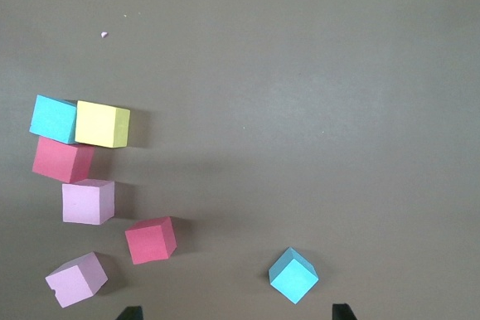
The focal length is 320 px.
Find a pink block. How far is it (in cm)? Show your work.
Position in the image: (152, 240)
Opposite edges: (129, 244), (174, 236)
Size in pixels = √((174 - 129)² + (244 - 236)²) = 46 px
Real size ≈ 7.7 cm
Depth = focal length · real size / size in pixels = 320 · 7.7 / 46 = 53.6 cm
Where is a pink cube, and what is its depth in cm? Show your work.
Position in the image: (87, 198)
Opposite edges: (88, 179), (88, 223)
Size in pixels = 223 - 179 = 44 px
Real size ≈ 7.4 cm
Depth = focal length · real size / size in pixels = 320 · 7.4 / 44 = 53.8 cm
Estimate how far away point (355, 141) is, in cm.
55.9
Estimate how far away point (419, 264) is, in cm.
60.4
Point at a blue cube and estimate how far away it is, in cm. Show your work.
Position in the image: (292, 275)
Opposite edges: (276, 261), (309, 290)
Size in pixels = √((309 - 276)² + (290 - 261)²) = 44 px
Real size ≈ 7.6 cm
Depth = focal length · real size / size in pixels = 320 · 7.6 / 44 = 55.3 cm
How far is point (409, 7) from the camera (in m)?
0.52
